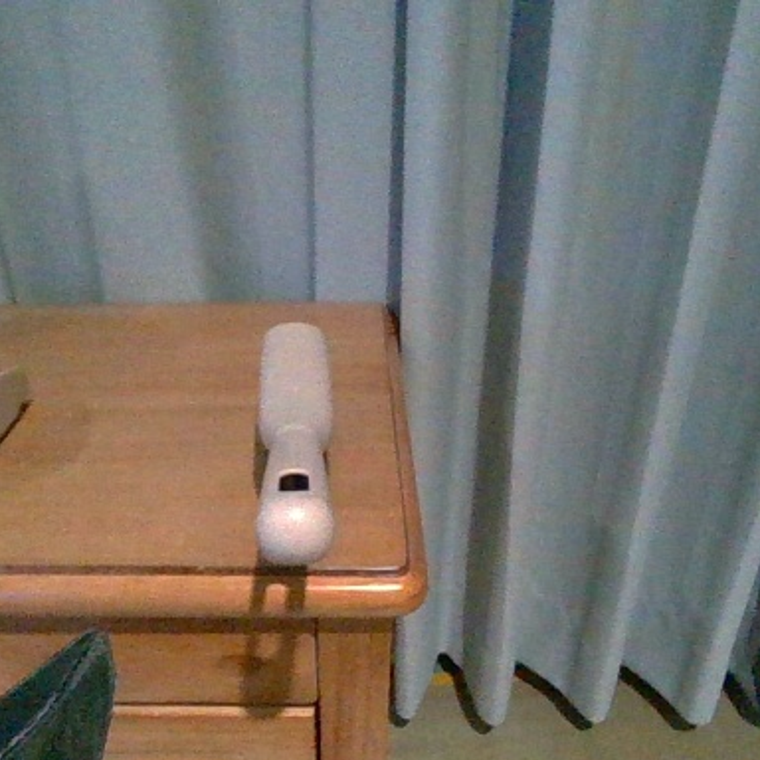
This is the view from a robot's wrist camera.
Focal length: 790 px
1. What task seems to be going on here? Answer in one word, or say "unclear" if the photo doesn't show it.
Unclear
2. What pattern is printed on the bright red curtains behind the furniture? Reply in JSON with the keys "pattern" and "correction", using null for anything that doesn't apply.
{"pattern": null, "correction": "The curtains are pale blue, not bright red, and no printed pattern is visible."}
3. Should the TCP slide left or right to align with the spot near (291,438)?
left
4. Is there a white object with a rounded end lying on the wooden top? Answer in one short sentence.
Yes, a white object with a rounded end is lying on the wooden top.
